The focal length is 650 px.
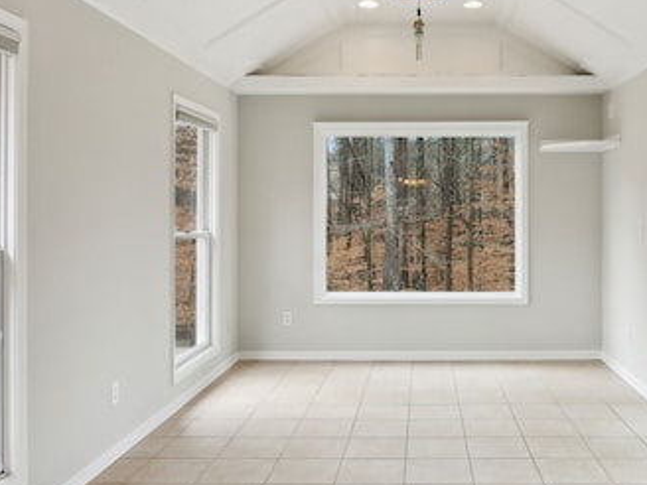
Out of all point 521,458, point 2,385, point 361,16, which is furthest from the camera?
point 361,16

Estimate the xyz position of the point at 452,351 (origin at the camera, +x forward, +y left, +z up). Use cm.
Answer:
(580, -117, -98)

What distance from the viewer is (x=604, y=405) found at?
14.2 ft

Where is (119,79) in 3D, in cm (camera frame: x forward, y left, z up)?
(373, 108, 89)

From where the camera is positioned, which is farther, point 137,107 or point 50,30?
point 137,107

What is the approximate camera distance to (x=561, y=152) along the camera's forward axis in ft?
18.0

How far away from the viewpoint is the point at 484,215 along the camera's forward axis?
581 centimetres

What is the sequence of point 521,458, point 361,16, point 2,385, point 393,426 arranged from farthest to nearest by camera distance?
point 361,16 > point 393,426 > point 521,458 > point 2,385

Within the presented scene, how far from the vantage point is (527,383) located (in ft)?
16.3

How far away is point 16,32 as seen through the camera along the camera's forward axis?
283cm

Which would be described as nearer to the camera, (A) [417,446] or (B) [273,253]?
(A) [417,446]

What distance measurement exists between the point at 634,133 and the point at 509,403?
2.21 metres

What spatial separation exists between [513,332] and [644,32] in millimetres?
2850

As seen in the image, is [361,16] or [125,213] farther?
[361,16]

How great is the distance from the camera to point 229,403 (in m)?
4.80

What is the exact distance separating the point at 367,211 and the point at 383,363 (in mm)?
1363

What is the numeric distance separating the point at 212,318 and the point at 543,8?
3.50 meters

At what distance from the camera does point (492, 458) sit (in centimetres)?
351

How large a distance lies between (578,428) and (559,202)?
2.31 meters

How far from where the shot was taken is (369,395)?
484cm

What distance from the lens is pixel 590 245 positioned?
18.2ft

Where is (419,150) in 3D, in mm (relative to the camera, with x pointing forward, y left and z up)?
(5853, -881, 835)

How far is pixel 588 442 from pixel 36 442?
2.81 m
